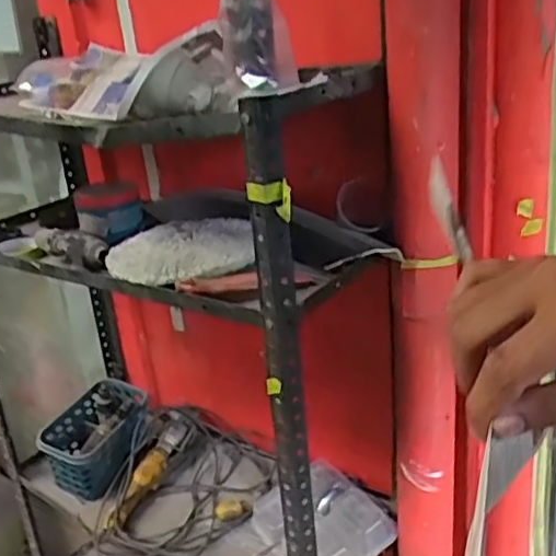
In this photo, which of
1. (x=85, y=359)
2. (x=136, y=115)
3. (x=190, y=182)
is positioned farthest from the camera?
(x=85, y=359)

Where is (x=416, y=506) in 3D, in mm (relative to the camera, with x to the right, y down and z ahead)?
(207, 341, 1011)

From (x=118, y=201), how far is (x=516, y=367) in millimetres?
775

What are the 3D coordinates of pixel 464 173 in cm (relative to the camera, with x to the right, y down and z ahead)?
(21.8, -12.2, 80.9)

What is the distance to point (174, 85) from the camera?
72.1cm

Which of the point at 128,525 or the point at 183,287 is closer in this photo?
the point at 183,287

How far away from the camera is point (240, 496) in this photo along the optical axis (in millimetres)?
1183

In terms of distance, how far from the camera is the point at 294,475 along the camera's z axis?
830 mm

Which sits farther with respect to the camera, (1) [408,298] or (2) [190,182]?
(2) [190,182]

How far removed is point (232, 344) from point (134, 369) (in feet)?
0.81

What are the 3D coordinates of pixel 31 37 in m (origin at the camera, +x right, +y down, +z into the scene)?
(-0.427, -0.415, 1.181)

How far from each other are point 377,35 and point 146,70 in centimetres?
28.8

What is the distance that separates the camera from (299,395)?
0.79 m

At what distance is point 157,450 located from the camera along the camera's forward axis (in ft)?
4.10

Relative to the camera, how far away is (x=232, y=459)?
128.7cm

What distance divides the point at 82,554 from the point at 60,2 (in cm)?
108.6

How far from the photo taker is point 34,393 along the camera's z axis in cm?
175.5

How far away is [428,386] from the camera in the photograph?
923 mm

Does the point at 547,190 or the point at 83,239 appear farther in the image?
the point at 83,239

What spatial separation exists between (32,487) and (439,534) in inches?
29.44

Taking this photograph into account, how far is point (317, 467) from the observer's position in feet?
3.80

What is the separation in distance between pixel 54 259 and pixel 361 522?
0.61m

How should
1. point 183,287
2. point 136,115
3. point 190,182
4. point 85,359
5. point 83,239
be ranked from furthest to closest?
1. point 85,359
2. point 190,182
3. point 83,239
4. point 183,287
5. point 136,115
